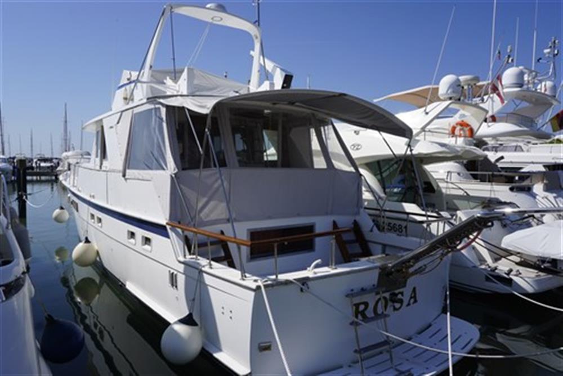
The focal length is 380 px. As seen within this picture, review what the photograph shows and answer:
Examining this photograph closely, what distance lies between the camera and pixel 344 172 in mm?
6559

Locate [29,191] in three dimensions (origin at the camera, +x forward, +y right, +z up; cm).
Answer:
(2809, -1840, -27)

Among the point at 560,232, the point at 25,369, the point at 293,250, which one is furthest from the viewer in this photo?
the point at 560,232

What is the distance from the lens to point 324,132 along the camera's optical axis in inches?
267

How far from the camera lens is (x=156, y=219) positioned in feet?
16.9

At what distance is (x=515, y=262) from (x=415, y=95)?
671 inches

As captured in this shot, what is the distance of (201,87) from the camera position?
6.31 m

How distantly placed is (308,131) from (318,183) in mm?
953

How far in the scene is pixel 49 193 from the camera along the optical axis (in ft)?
88.2

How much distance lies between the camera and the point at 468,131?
1484 centimetres

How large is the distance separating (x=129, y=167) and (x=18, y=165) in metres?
12.4

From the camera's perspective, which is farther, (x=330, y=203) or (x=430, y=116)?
(x=430, y=116)

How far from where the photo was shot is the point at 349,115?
18.7ft

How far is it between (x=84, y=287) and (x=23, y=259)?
15.8 feet

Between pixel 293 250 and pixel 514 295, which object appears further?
pixel 514 295

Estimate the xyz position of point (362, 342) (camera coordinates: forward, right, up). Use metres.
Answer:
(4.20, 0.88, -1.69)

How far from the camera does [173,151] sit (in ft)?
17.6

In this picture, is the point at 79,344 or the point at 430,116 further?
the point at 430,116

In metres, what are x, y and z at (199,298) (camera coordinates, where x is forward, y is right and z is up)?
(4.39, -0.94, -1.26)

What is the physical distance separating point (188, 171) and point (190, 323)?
2005mm

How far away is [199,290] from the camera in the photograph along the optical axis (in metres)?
4.37

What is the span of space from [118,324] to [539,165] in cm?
1611

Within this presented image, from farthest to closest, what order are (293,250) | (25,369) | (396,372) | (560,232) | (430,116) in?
(430,116) > (560,232) > (293,250) > (396,372) > (25,369)
